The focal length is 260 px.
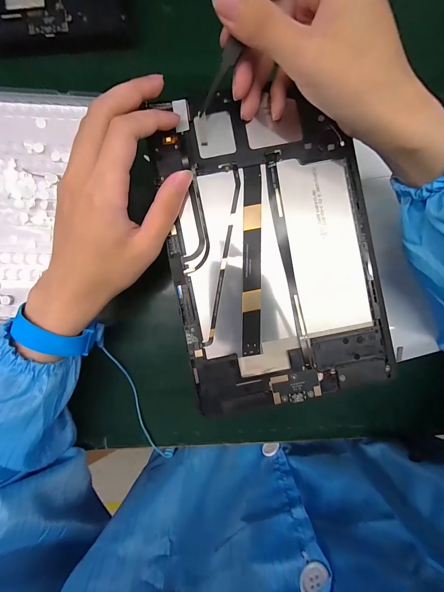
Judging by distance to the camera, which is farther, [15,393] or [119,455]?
[119,455]

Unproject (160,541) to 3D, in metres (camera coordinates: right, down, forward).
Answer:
(-0.051, 0.204, 0.227)

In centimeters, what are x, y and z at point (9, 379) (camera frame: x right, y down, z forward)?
(-15.4, 6.0, 19.5)

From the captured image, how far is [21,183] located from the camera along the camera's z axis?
0.793 ft

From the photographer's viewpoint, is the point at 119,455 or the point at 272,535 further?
the point at 119,455

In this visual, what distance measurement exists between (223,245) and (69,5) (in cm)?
28.4

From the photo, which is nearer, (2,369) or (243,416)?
(2,369)

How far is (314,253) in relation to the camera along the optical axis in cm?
20.2

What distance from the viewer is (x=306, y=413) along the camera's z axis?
291 millimetres

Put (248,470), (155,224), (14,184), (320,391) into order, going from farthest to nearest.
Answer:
(248,470) → (14,184) → (320,391) → (155,224)

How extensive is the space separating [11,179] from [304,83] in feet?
0.849

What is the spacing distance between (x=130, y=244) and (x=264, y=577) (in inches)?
9.62

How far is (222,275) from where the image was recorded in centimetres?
20.3

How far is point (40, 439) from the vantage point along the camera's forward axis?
0.699ft

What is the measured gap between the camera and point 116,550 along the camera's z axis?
20.8cm

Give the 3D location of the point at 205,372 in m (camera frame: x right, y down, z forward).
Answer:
(-0.013, 0.057, 0.203)

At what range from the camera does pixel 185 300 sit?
20.2cm

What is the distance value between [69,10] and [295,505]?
1.610 feet

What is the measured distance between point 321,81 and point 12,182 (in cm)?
26.8

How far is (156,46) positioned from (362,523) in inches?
19.26

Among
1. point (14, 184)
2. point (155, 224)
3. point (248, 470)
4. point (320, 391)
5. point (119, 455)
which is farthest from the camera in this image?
point (119, 455)

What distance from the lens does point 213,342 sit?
0.673 feet

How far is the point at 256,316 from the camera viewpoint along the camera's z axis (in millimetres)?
204
